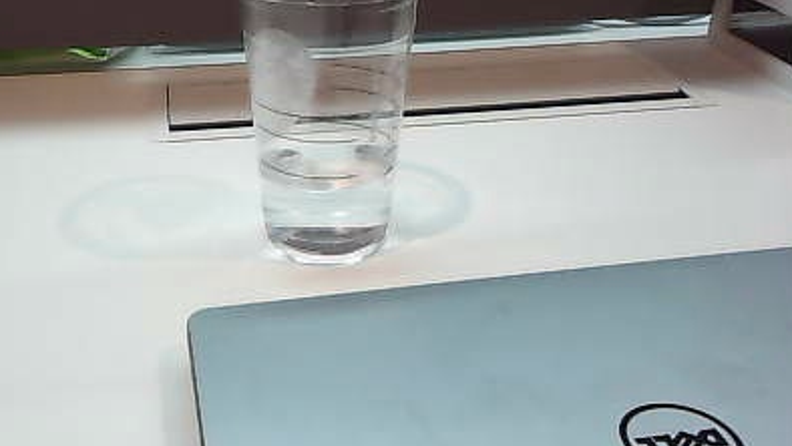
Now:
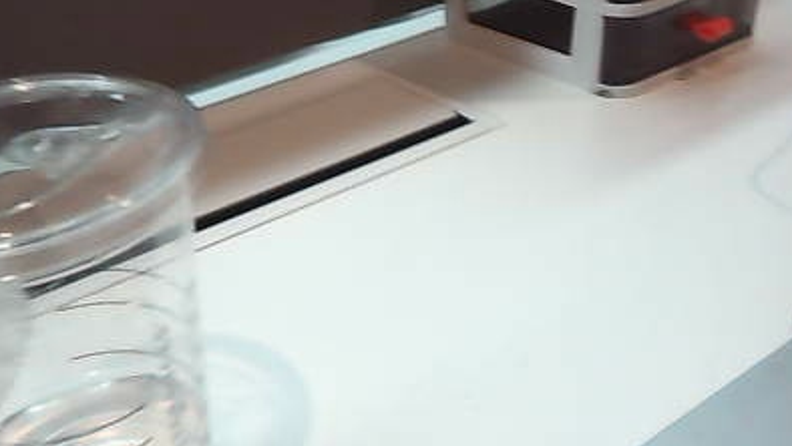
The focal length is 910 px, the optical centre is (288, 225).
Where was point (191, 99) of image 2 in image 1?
[475, 43]
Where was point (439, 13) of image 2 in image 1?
[705, 21]
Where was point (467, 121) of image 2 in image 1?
[685, 96]
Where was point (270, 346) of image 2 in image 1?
[459, 178]
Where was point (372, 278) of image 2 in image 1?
[550, 163]
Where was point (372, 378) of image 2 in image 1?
[518, 208]
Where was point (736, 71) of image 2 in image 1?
out of view
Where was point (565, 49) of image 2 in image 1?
out of view
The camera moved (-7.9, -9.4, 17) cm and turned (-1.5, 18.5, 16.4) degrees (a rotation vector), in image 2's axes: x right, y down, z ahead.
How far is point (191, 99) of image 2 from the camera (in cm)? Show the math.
Match in image 1: (475, 43)
Lens distortion: small
Corrected for the turn = (475, 43) rotated by (1.5, -18.5, -16.4) degrees = (120, 16)
Parallax in y = 16 - 99 = -83 px
Pixels from centre = 16 - 225 = -209 px
Depth = (focal length × move down - pixels from centre × move ahead) / parallax = (910 × (-9.4) - (-209) × 17) / (-83) = (-8554 - (-3553)) / (-83) = -5001 / (-83) = 60.3 cm
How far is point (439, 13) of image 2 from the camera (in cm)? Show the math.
Match in image 1: (705, 21)
Lens distortion: small
Corrected for the turn = (705, 21) rotated by (1.5, -18.5, -16.4) degrees = (321, -49)
Parallax in x = 321 - 439 = -118 px
Pixels from centre = 321 - 288 = 33 px
Depth = (focal length × move right - pixels from centre × move ahead) / parallax = (910 × (-7.9) - 33 × 17) / (-118) = (-7189 - 561) / (-118) = -7750 / (-118) = 65.7 cm
